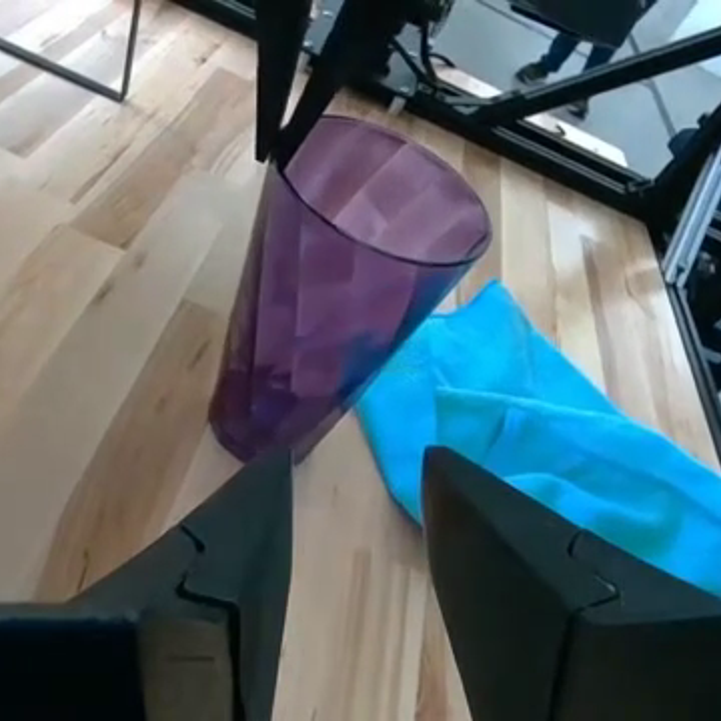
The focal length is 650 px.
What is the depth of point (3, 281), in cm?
35.6
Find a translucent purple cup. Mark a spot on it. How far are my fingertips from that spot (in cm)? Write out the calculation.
Where the fingertips would meet: at (368, 479), depth ≈ 11.0 cm
Translucent purple cup: at (405, 217), depth ≈ 28.3 cm
Ahead = object depth - fingertip depth = 28.3 - 11.0 = 17.3 cm
Right of the fingertips ≈ 3.2 cm
Down from the fingertips ≈ -8.4 cm
Distance = √(ahead² + right² + down²) = √(17.3² + 3.2² + (-8.4)²) = 19.5 cm
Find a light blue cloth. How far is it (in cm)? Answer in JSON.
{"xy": [479, 391], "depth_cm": 41.8}
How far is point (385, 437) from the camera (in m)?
0.373
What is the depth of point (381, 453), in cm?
36.7
